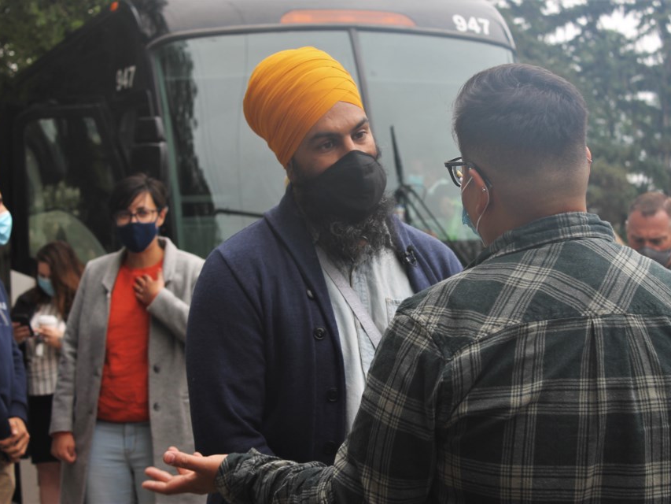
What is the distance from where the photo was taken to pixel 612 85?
971 inches

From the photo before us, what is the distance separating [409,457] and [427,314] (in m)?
0.24

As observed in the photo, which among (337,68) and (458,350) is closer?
(458,350)

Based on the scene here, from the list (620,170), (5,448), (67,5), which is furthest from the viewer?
(620,170)

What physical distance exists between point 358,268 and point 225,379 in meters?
0.52

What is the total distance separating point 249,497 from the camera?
1889 millimetres

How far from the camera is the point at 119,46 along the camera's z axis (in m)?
6.52

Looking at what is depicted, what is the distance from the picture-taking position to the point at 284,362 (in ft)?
7.60

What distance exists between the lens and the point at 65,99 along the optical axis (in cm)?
780

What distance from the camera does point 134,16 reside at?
6.17 metres

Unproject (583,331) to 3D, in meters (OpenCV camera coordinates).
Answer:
(0.40, 0.13, 1.49)

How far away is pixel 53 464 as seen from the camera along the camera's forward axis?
19.3 feet

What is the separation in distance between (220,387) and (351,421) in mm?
345

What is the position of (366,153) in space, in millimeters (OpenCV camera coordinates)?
(88, -282, 2633)

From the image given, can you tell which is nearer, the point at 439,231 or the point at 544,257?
the point at 544,257

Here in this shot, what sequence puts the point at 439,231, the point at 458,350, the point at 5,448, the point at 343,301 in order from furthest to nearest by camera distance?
the point at 439,231 > the point at 5,448 > the point at 343,301 > the point at 458,350

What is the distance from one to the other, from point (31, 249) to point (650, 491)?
7358 millimetres

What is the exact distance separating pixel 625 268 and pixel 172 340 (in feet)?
9.53

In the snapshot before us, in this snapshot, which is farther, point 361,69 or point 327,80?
point 361,69

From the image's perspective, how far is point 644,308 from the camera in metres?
1.54

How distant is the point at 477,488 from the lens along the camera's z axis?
1.52 meters

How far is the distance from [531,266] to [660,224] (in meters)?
3.57

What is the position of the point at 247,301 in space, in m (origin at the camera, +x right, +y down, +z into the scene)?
(-0.22, 0.12, 2.33)
